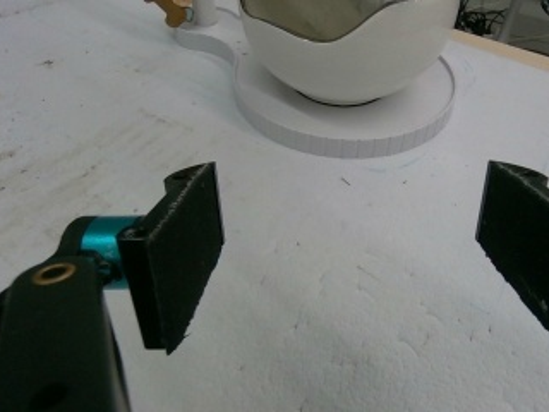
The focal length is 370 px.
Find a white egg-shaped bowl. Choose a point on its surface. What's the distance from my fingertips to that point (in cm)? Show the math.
Where the fingertips would meet: pixel (349, 227), depth ≈ 11.2 cm
White egg-shaped bowl: pixel (349, 64), depth ≈ 20.1 cm
Ahead = object depth - fingertip depth = 20.1 - 11.2 = 8.9 cm
Right of the fingertips ≈ 0.7 cm
Down from the fingertips ≈ -8.3 cm
Distance = √(ahead² + right² + down²) = √(8.9² + 0.7² + (-8.3)²) = 12.2 cm
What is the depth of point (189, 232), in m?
0.091
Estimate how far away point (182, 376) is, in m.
0.149
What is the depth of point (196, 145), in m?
0.241
